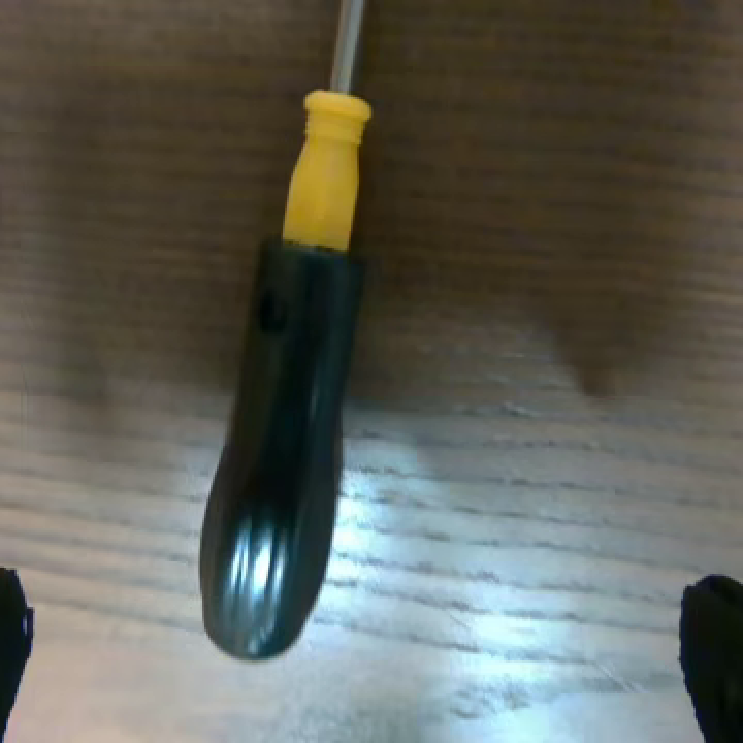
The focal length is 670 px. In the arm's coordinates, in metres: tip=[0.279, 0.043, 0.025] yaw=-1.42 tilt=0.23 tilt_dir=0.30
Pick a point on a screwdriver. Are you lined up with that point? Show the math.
Screwdriver: at (265, 539)
Where the gripper would land: (358, 500)
Error right in the picture ≈ -0.015 m
Error up in the picture ≈ 0.001 m
Picture right, in the arm's axes = (cos(yaw), sin(yaw)) = (cos(-1.42), sin(-1.42)) = (0.150, -0.989)
Picture up, in the arm's axes = (-sin(yaw), cos(yaw)) = (0.989, 0.150)
Move = error right × picture right + error up × picture up = -0.015 × (0.150, -0.989) + 0.001 × (0.989, 0.150) = (-0.001, 0.015) m
New position = tip + move = (0.279, 0.043) + (-0.001, 0.015) = (0.278, 0.058) m
Length of the move = √((-0.001)² + 0.015²) = 0.015 m
Lined up (within 0.02 m)? 0.015 < 0.02, so yes
